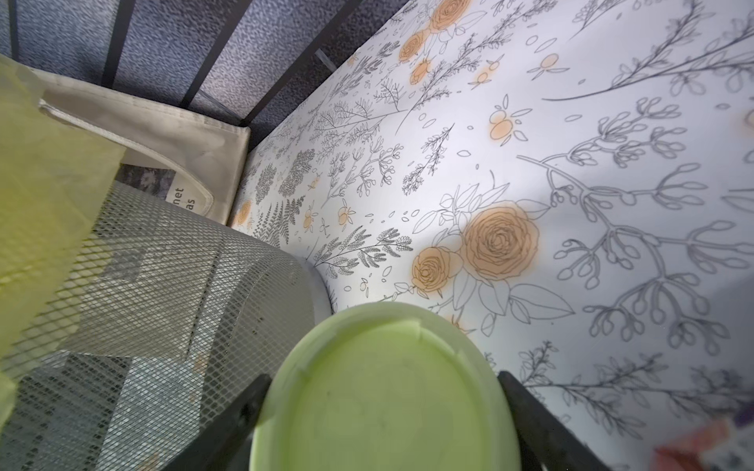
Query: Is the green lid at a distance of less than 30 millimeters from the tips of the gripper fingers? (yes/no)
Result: Yes
